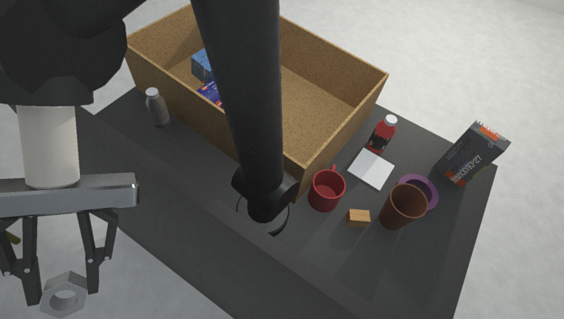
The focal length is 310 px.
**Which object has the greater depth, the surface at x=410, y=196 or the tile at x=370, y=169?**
the tile at x=370, y=169

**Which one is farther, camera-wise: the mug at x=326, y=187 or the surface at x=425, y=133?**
the surface at x=425, y=133

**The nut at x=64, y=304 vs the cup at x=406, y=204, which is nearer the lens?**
the nut

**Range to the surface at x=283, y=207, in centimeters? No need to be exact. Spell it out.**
sixty-six centimetres

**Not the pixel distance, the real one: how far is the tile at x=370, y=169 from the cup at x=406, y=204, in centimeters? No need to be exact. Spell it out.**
fourteen centimetres

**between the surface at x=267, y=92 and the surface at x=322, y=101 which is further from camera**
the surface at x=322, y=101

